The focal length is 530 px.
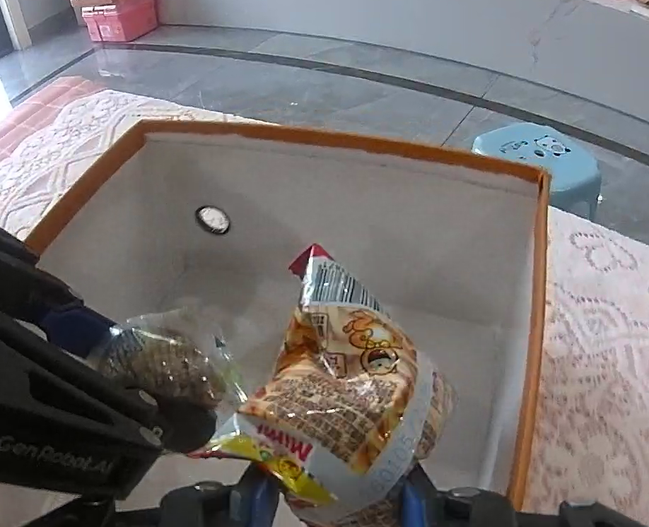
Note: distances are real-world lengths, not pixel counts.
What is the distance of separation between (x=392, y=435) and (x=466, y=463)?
0.153 metres

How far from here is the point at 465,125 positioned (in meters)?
1.280

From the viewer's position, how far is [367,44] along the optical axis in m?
1.677

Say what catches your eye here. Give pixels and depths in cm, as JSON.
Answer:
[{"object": "box", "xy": [538, 318], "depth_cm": 18.2}, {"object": "brown packet", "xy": [170, 364], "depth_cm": 18.1}]

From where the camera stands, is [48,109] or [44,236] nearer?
[44,236]

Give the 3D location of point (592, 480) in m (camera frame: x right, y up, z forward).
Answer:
(0.145, -0.112, 0.239)

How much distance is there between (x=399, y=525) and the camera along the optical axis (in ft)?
0.394

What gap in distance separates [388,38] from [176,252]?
4.946ft

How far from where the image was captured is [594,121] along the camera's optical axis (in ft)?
4.276

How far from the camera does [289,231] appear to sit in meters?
0.301

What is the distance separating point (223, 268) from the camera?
343mm

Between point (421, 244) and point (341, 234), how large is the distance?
0.148 feet

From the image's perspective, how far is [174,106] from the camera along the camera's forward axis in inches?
22.05

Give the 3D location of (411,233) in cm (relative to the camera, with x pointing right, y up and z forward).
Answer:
(4.5, 1.6, 26.9)

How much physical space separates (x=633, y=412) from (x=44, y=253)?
0.329 m

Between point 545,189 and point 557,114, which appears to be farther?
point 557,114

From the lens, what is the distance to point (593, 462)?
9.69 inches

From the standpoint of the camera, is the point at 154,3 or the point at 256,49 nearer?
the point at 256,49
